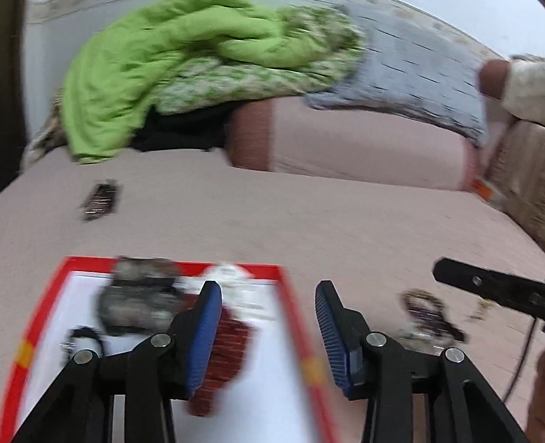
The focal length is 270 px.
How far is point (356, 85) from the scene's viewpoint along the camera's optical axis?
59.5cm

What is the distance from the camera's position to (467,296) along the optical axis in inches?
13.12

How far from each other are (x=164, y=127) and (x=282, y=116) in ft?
0.962

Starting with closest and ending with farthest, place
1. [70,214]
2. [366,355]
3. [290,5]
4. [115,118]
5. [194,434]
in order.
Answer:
[366,355], [194,434], [70,214], [115,118], [290,5]

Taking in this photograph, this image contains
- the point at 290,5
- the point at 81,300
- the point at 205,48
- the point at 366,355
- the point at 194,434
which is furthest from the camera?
the point at 290,5

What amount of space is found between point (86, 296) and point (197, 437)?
0.194 meters

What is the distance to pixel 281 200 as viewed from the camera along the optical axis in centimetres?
50.8

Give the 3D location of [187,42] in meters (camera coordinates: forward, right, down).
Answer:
(0.541, -0.210, -0.445)

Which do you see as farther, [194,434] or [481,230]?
[481,230]

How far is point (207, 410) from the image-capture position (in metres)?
0.159

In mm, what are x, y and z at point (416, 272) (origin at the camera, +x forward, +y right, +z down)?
(374, 226, 80)

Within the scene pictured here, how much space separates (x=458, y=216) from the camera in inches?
22.16

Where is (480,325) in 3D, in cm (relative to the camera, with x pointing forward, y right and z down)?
(28.1, 30.0, 15.1)

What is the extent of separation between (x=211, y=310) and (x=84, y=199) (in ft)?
1.451

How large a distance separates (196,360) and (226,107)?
2.079 feet

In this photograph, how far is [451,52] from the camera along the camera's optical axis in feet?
2.109

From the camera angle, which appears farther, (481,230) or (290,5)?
(290,5)

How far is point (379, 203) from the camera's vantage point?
0.562m

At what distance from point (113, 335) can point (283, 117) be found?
571 mm

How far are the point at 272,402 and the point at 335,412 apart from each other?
58 mm

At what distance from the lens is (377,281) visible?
1.145 ft

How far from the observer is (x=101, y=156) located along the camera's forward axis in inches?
20.17
